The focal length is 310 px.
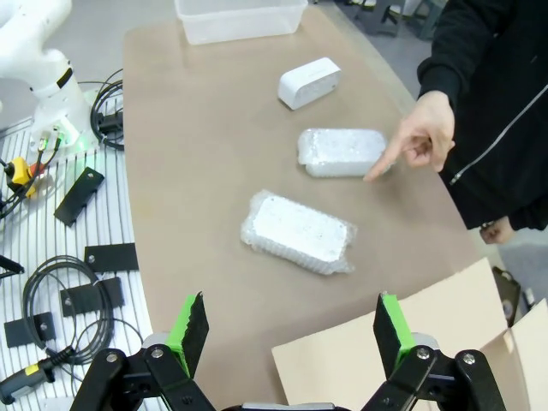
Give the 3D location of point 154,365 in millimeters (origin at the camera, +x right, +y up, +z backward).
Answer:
(-39, -50, -89)

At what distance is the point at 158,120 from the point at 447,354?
0.64 meters

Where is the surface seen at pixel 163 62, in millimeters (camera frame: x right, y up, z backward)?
(-267, 364, -658)

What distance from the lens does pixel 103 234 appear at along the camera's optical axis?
0.62m

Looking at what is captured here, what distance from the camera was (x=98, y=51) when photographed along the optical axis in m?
1.93

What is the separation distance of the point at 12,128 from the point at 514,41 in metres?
1.33

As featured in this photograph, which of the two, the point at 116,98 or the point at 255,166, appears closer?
the point at 255,166

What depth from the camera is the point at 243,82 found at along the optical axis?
64.3 centimetres

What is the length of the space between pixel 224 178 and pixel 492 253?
168.3 cm

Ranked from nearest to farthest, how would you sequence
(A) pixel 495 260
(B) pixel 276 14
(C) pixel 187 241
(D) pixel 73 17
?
(C) pixel 187 241
(B) pixel 276 14
(A) pixel 495 260
(D) pixel 73 17

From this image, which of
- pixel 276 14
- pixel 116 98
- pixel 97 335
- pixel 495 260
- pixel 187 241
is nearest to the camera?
pixel 187 241

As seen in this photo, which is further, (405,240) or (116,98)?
(116,98)

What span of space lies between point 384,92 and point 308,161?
0.33 m

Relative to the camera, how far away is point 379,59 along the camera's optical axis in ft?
6.90

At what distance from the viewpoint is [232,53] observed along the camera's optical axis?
0.69 m

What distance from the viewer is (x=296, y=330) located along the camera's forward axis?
0.44 m

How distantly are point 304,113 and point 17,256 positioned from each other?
747mm

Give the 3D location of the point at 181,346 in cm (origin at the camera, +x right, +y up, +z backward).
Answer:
(-3.4, -4.9, -10.4)

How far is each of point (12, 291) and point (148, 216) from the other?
1.449 feet

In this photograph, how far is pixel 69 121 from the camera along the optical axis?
0.64 m

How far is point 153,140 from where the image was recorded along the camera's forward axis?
559 mm

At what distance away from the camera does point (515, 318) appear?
1.33 metres

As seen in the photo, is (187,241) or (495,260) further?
(495,260)
